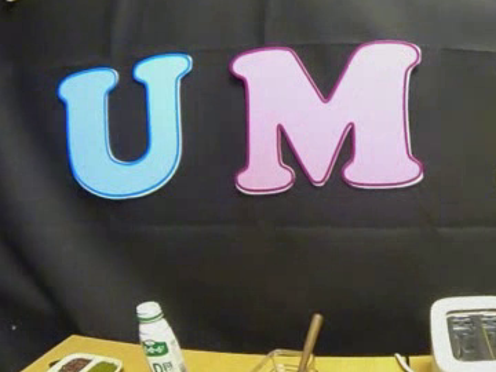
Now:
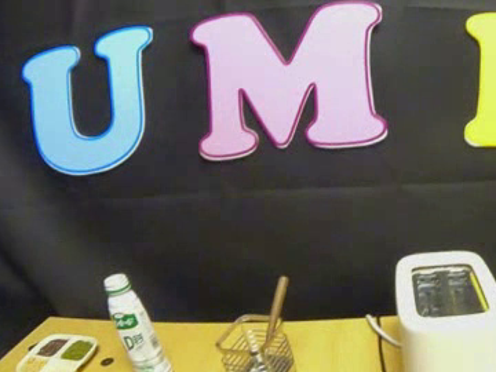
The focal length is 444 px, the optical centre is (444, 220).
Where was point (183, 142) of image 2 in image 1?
[220, 174]
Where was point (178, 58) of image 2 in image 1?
[217, 89]
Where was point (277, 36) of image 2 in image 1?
[317, 73]
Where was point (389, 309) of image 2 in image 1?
[423, 350]
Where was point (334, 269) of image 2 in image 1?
[368, 309]
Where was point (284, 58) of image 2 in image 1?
[323, 96]
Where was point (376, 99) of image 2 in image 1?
[413, 142]
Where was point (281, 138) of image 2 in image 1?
[318, 176]
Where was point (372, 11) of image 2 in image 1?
[411, 52]
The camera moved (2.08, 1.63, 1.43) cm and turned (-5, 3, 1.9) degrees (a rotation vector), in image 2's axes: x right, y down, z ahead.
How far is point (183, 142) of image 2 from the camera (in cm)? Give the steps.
In image 1: (220, 174)
Lens distortion: too large to triangulate
Depth by eye ≈ 78.6 cm
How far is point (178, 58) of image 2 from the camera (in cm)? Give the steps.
In image 1: (217, 89)
Lens distortion: too large to triangulate
Depth by eye ≈ 72.8 cm
